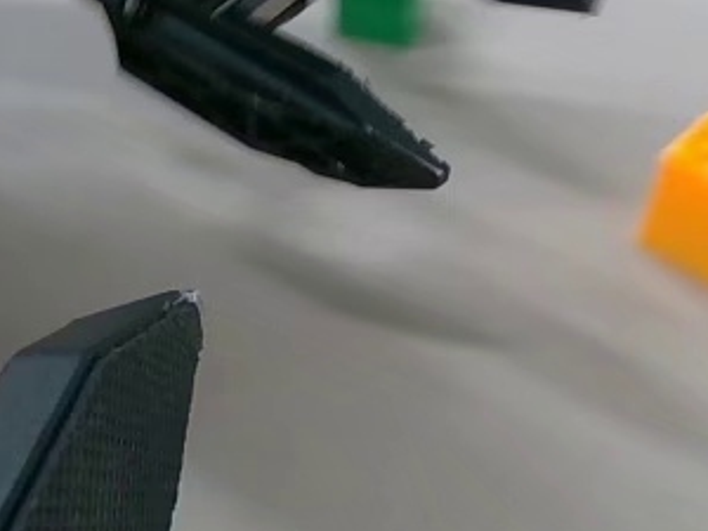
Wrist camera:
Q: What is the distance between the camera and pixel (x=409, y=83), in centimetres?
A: 33.2 cm from the camera.
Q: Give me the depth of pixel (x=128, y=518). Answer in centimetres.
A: Around 8.2 cm.
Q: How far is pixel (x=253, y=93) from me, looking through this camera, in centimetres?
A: 20.5 cm or so.
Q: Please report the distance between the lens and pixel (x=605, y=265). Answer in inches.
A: The camera is 10.8 in from pixel (x=605, y=265).
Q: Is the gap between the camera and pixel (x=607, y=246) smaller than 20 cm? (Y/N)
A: N.
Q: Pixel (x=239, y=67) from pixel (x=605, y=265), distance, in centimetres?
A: Around 13.0 cm.
